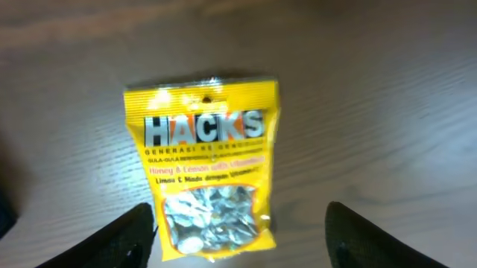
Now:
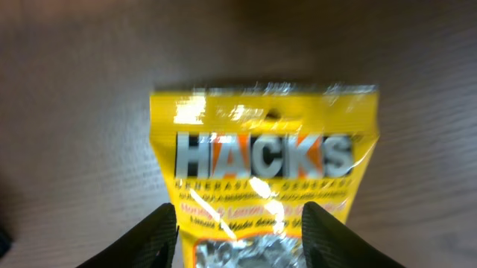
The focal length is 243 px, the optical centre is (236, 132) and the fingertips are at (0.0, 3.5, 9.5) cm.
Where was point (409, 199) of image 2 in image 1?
[320, 161]
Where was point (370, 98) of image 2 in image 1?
[270, 84]
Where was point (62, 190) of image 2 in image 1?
[66, 168]
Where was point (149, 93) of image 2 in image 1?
[123, 91]
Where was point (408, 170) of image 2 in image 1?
[314, 140]
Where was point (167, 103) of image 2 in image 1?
[135, 97]
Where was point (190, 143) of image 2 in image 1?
[154, 122]
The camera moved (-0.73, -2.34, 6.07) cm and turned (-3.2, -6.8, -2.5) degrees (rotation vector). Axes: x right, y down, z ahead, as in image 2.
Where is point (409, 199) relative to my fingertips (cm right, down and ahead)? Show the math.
Match in image 1: (320, 161)
Lens distortion: small
With the camera's turn undone = (320, 161) rotated by (3.2, 6.8, 2.5) degrees = (352, 153)
Shift in x = 352 - 409 = -57 px
Pixels from centre = 352 - 236 = 116 px
Depth = (focal length * move right - pixels from centre * move ahead) / shift = (243 * (-0.73) - 116 * 6.07) / (-57) = (-177.39 - 704.12) / (-57) = -881.51 / (-57) = 15.5 cm
Right of the camera ≈ 11.2 cm
Down from the camera ≈ 4.3 cm
From the fingertips = (right, down, depth) - fingertips = (11.2, 4.3, 15.5) - (0.0, 3.5, 9.5) = (11.2, 0.8, 6.0) cm
Between the fingers? no
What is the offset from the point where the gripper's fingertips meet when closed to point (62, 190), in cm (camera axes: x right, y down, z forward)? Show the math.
Match in image 1: (66, 168)
Lens distortion: small
With the camera's turn undone = (66, 168) rotated by (3.2, 6.8, 2.5) degrees = (106, 146)
Shift in x = 106 - 62 = 44 px
Pixels from centre = 106 - 236 = -130 px
Depth = (focal length * move right - pixels from centre * move ahead) / shift = (243 * (-0.73) - (-130) * 6.07) / 44 = (-177.39 - (-789.1)) / 44 = 611.71 / 44 = 13.9 cm
Right of the camera ≈ -10.1 cm
Down from the camera ≈ 3.4 cm
From the fingertips = (right, down, depth) - fingertips = (-10.1, 3.4, 13.9) - (0.0, 3.5, 9.5) = (-10.1, -0.1, 4.4) cm
Between the fingers? no
